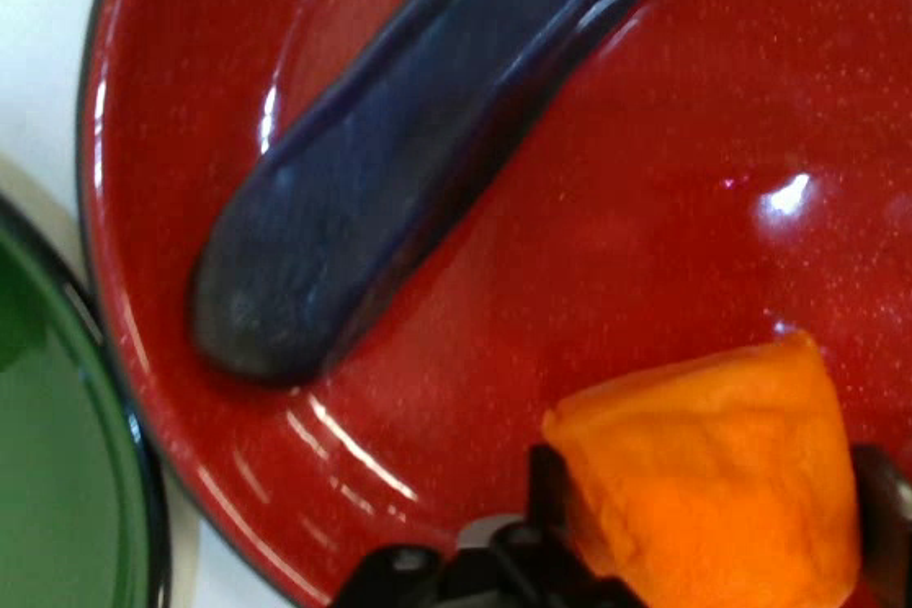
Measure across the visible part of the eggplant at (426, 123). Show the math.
Real span ~ 4.0 cm
Endpoints: (353, 62), (493, 178)
Apparent span = sqrt((493 - 353)**2 + (178 - 62)**2) = 182 px
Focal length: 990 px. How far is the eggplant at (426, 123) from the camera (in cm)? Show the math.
Depth = focal length * real span / apparent span = 990 * 4.0 / 182 = 21.8 cm
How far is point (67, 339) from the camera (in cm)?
23.6
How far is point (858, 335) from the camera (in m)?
0.238
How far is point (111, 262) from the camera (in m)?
0.227
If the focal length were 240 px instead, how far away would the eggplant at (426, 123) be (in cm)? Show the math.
Depth = focal length * real span / apparent span = 240 * 4.0 / 182 = 5.3 cm
